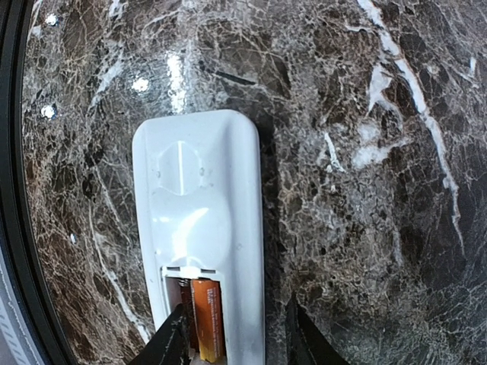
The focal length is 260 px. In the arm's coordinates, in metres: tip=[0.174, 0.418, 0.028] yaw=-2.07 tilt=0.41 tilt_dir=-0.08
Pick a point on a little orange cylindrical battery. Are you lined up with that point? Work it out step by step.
Little orange cylindrical battery: pixel (207, 296)
Where the gripper would land: (237, 315)
Offset right in the image ~ -0.009 m
Offset up in the image ~ 0.011 m
Image right, in the arm's axes = (cos(yaw), sin(yaw)) = (cos(-2.07), sin(-2.07)) = (-0.479, -0.878)
Image up, in the arm's axes = (-sin(yaw), cos(yaw)) = (0.878, -0.479)
Move = offset right * image right + offset up * image up = -0.009 * (-0.479, -0.878) + 0.011 * (0.878, -0.479) = (0.014, 0.003) m
Goal = tip + move = (0.174, 0.418) + (0.014, 0.003) = (0.188, 0.421) m
Distance to move = sqrt(0.014**2 + 0.003**2) = 0.014 m
Lined up (within 0.02 m)? 0.014 < 0.02, so yes
